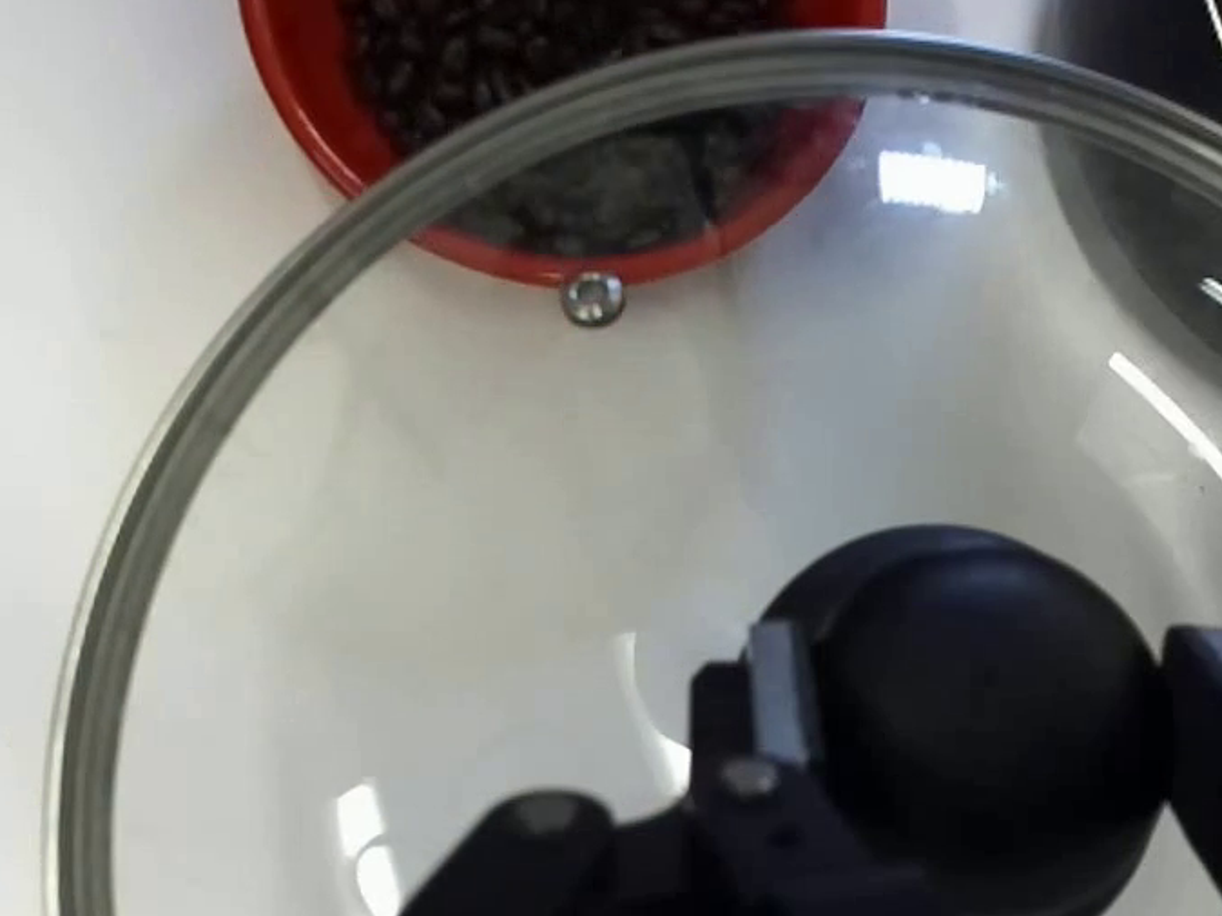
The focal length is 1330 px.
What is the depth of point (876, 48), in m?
0.232
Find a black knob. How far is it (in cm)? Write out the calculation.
Location: (992, 691)
Opposite edges: (825, 558), (1134, 867)
Span in pixels = √((1134 − 825)² + (867 − 558)²) = 437 px
Physical span ≈ 5.4 cm
Distance = focal length × physical span ÷ span in pixels = 1330 × 5.4 ÷ 437 = 16.4 cm
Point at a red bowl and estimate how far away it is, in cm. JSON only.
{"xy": [307, 35], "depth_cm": 33.9}
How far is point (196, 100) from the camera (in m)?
0.374
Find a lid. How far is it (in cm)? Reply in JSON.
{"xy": [475, 510], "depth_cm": 21.5}
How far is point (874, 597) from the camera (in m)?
0.164
